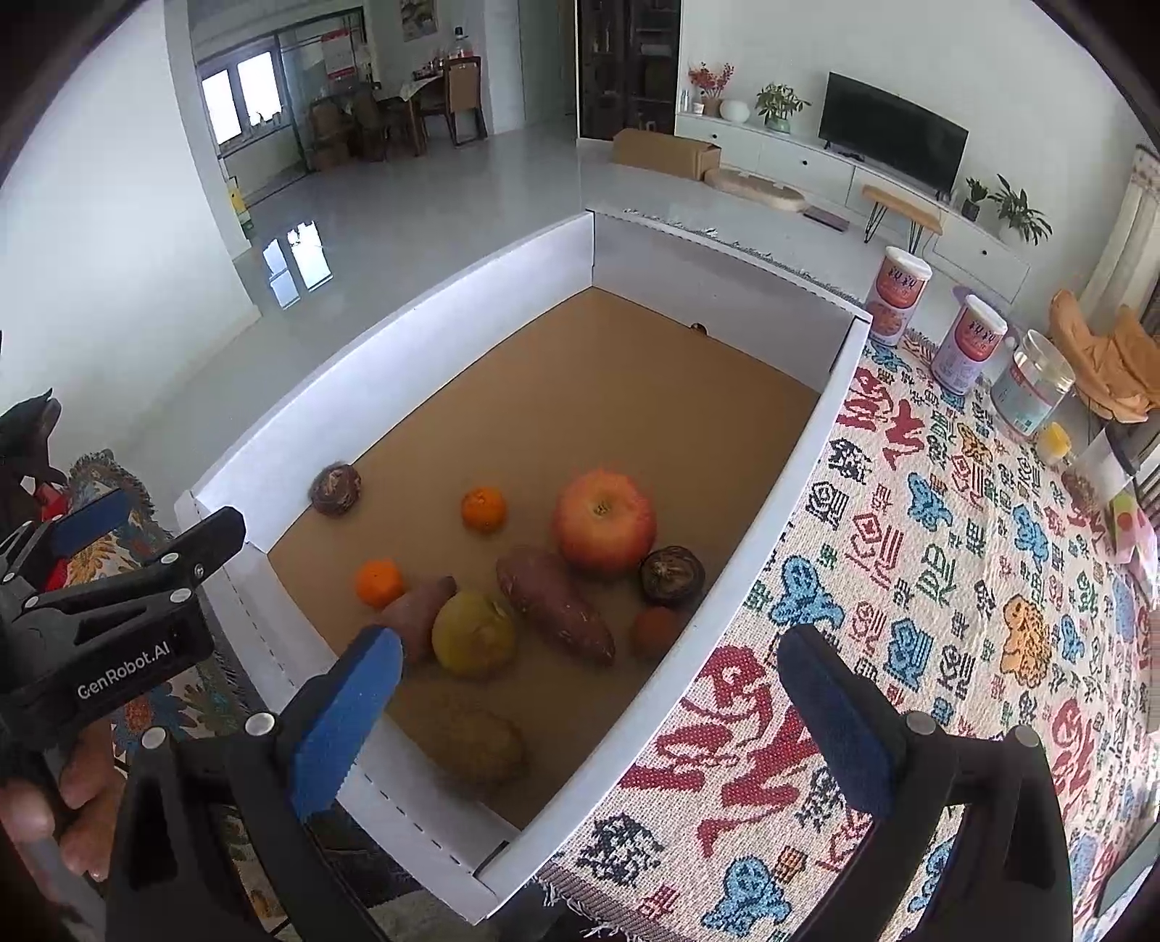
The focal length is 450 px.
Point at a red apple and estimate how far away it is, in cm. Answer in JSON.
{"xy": [602, 524], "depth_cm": 25.8}
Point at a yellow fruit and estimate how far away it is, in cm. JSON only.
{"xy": [473, 635], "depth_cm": 23.1}
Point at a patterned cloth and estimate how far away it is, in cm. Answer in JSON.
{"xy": [944, 561], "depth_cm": 29.5}
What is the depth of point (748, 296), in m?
0.37
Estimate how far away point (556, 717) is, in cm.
24.3
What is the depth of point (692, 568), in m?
0.27
